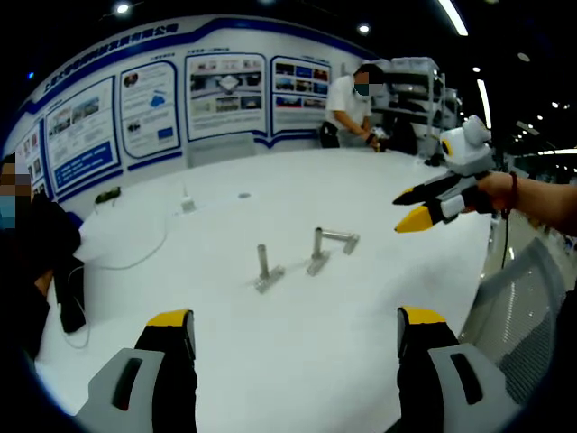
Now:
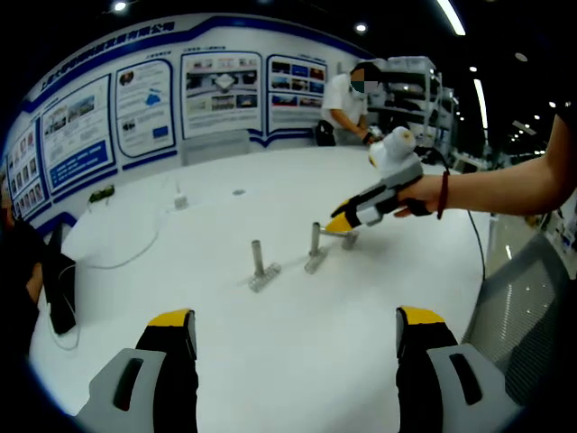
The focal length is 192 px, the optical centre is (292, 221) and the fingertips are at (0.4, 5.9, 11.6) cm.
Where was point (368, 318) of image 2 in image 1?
[367, 318]
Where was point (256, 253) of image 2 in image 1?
[261, 257]
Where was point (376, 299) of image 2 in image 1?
[376, 301]
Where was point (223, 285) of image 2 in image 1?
[229, 287]
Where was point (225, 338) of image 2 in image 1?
[231, 337]
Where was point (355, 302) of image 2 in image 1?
[356, 304]
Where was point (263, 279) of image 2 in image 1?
[268, 281]
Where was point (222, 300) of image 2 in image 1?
[228, 301]
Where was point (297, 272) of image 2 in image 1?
[300, 275]
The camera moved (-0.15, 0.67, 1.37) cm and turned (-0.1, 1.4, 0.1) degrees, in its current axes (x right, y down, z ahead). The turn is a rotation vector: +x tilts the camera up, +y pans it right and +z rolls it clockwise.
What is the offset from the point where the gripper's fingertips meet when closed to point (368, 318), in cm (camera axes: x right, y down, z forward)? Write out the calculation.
Match in image 1: (367, 318)
Lens distortion: too large to triangulate
Depth by eye ~ 19.9 cm
Right of the camera ~ 9.2 cm
Down from the camera ~ 11.9 cm
Offset = (right, down, depth) - fingertips = (9.2, 11.9, 19.9) - (0.4, 5.9, 11.6) = (8.8, 6.0, 8.3) cm
Between the fingers? no
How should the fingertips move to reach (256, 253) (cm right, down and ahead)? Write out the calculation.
Match in image 1: (261, 257)
Lens distortion: small
Without the rotation = (261, 257) rotated by (0.1, -1.4, -0.1) degrees = (256, 257)
Shift in y = 257 - 253 = 4 px, too small to triangulate
Depth by eye ~ 24.4 cm
Right of the camera ~ -4.7 cm
Down from the camera ~ 4.2 cm
Offset = (right, down, depth) - fingertips = (-4.7, 4.2, 24.4) - (0.4, 5.9, 11.6) = (-5.1, -1.7, 12.8) cm
Between the fingers? no
